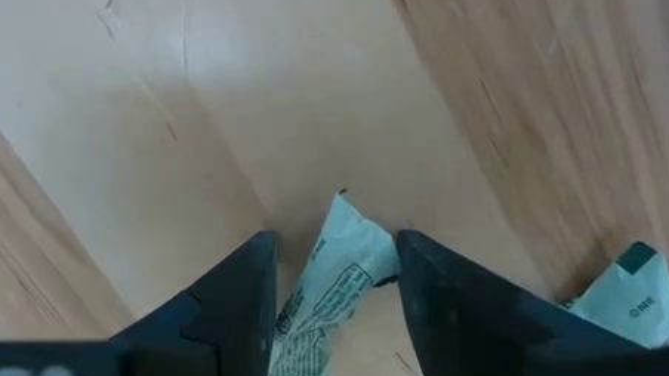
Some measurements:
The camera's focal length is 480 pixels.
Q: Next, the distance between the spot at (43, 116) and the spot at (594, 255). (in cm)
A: 12.2 cm
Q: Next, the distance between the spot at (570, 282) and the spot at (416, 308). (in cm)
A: 4.0 cm
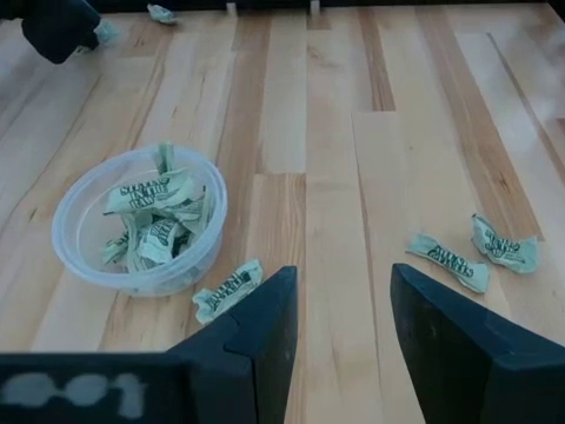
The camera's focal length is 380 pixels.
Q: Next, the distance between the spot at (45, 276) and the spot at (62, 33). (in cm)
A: 23.2 cm
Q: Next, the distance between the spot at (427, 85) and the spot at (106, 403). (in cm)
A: 42.0 cm
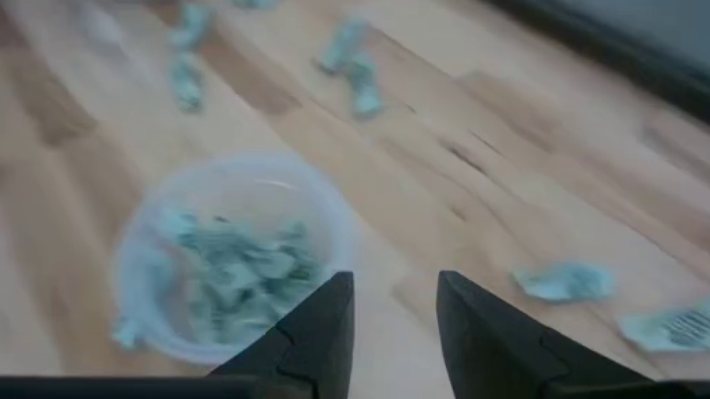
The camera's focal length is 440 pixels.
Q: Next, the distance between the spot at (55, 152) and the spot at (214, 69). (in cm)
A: 12.8 cm
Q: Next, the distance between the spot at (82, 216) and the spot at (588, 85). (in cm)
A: 35.9 cm
